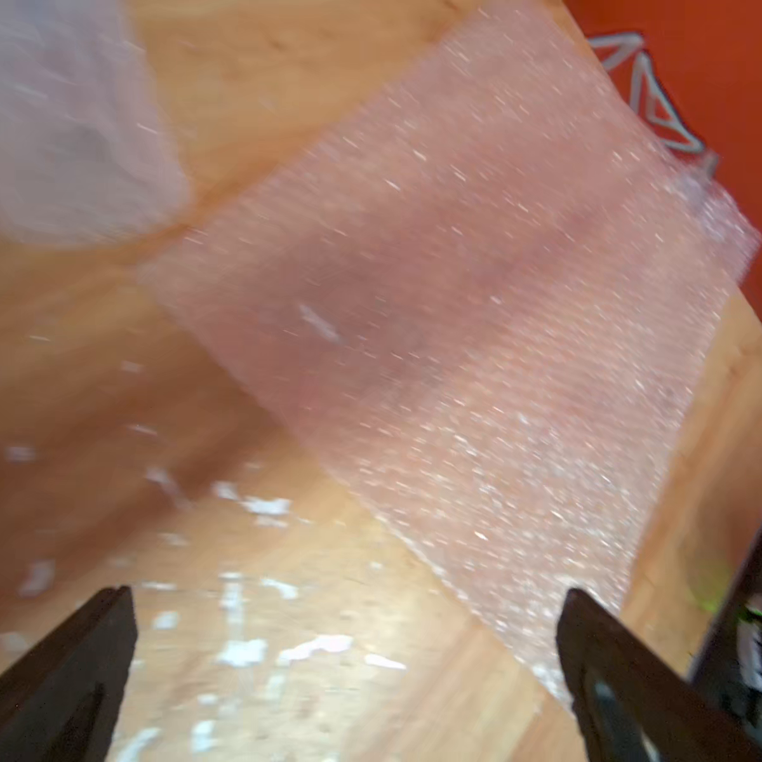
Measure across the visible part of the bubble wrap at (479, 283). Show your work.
Actual size ≈ 31.2 cm
Opposite edges: (329, 134), (667, 470)
Apparent size = √((667 - 329)² + (470 - 134)²) = 477 px
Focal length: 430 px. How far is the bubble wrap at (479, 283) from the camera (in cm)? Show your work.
Distance from the camera = focal length × actual size / apparent size = 430 × 31.2 / 477 = 28.1 cm
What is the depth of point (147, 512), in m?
0.179
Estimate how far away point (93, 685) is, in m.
0.083
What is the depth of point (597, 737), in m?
0.080
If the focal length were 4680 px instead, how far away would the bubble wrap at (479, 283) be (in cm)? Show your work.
Distance from the camera = focal length × actual size / apparent size = 4680 × 31.2 / 477 = 306.1 cm
